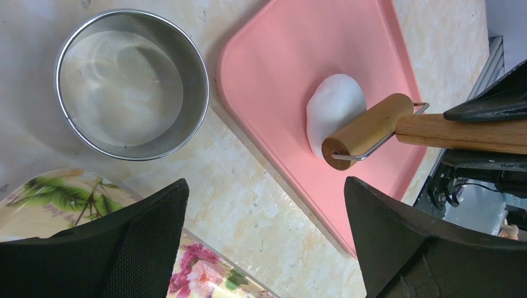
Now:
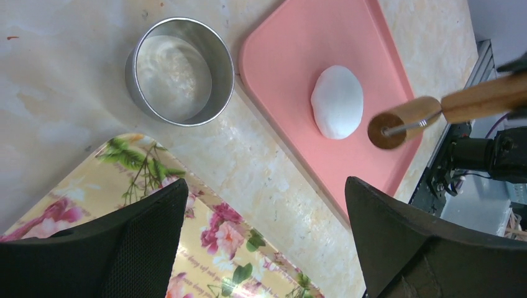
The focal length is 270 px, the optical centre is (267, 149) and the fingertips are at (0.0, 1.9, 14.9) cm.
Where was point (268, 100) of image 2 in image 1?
[254, 114]
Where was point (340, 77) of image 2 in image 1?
[340, 88]
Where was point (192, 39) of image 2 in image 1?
[155, 36]
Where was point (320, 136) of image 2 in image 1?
[313, 156]
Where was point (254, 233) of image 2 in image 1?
[235, 273]
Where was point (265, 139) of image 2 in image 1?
[251, 159]
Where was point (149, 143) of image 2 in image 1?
[93, 178]
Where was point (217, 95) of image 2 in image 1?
[189, 108]
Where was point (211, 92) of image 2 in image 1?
[182, 104]
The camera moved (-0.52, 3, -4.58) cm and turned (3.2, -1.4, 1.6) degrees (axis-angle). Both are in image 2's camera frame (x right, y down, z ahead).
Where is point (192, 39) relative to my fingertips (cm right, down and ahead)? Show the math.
In image 1: (155, 36)
Lens distortion: small
Without the rotation = (155, 36) rotated by (-3.2, 1.4, -1.6) degrees = (162, 57)
Shift in x = 162 - 192 = -30 px
Pixels from centre = 162 - 267 = -105 px
Depth = (focal length * move right - pixels from centre * move ahead) / shift = (270 * (-0.52) - (-105) * (-4.58)) / (-30) = (-140.4 - 480.9) / (-30) = -621.3 / (-30) = 20.7 cm
Right of the camera ~ -5.9 cm
Down from the camera ~ -8.5 cm
From the fingertips = (right, down, depth) - fingertips = (-5.9, -8.5, 20.7) - (0.0, 1.9, 14.9) = (-5.9, -10.4, 5.8) cm
Is that point where the fingertips would close? no
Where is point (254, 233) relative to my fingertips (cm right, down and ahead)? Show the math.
In image 1: (235, 273)
Lens distortion: small
Without the rotation = (235, 273) rotated by (-3.2, 1.4, -1.6) degrees = (245, 292)
Shift in y = 292 - 233 = 59 px
Pixels from centre = 292 - 149 = 143 px
Depth = (focal length * move down - pixels from centre * move ahead) / shift = (270 * 3 - 143 * (-4.58)) / 59 = (810 - (-654.94)) / 59 = 1464.94 / 59 = 24.8 cm
Right of the camera = (x - centre x) * depth / focal length = (254 - 267) * 24.8 / 270 = -1.2 cm
Down from the camera = (y - centre y) * depth / focal length = (233 - 149) * 24.8 / 270 = 7.7 cm
From the fingertips = (right, down, depth) - fingertips = (-1.2, 7.7, 24.8) - (0.0, 1.9, 14.9) = (-1.2, 5.8, 9.9) cm
Is that point where the fingertips would close? no
